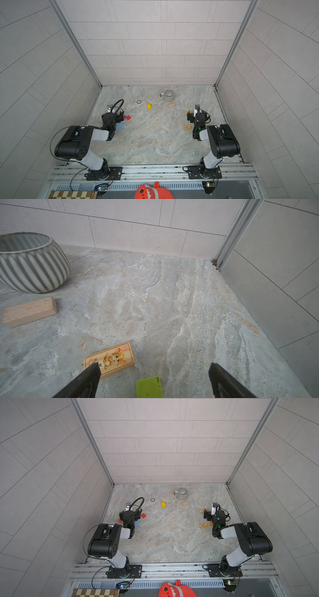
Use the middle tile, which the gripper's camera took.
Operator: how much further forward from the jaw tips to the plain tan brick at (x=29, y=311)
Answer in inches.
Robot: 3.7 inches.
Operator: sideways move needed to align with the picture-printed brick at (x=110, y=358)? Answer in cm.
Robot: Left: 5.5 centimetres.
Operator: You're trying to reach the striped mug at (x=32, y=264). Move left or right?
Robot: Left.
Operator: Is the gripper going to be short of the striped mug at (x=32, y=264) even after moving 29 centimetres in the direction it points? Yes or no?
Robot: No.
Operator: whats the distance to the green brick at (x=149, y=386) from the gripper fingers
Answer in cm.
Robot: 5.7 centimetres.
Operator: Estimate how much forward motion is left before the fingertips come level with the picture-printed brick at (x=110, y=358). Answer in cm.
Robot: 4.3 centimetres.
